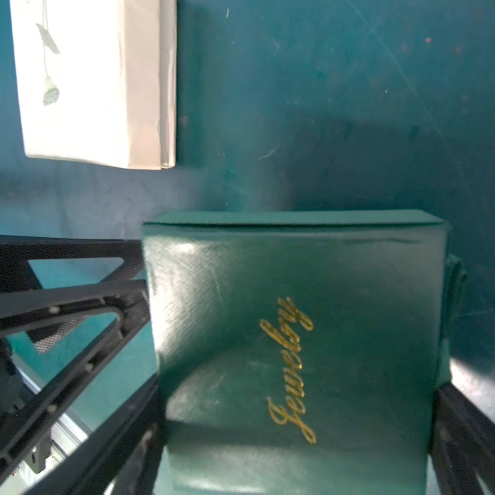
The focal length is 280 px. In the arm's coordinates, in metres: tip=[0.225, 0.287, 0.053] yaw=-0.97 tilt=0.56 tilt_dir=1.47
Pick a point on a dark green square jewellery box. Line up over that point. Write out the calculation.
Dark green square jewellery box: pixel (304, 308)
Spot straight below the gripper: (303, 397)
Error right in the image ≈ 0.006 m
Error up in the image ≈ 0.035 m
Image right, in the arm's axes = (cos(yaw), sin(yaw)) = (cos(-0.97), sin(-0.97)) = (0.565, -0.825)
Image up, in the arm's axes = (-sin(yaw), cos(yaw)) = (0.825, 0.565)
Move = error right × image right + error up × image up = 0.006 × (0.565, -0.825) + 0.035 × (0.825, 0.565) = (0.032, 0.015) m
Goal = tip + move = (0.225, 0.287) + (0.032, 0.015) = (0.257, 0.302) m
Length of the move = √(0.032² + 0.015²) = 0.035 m
Already lined up (within 0.02 m)? 0.035 ≥ 0.02, so no
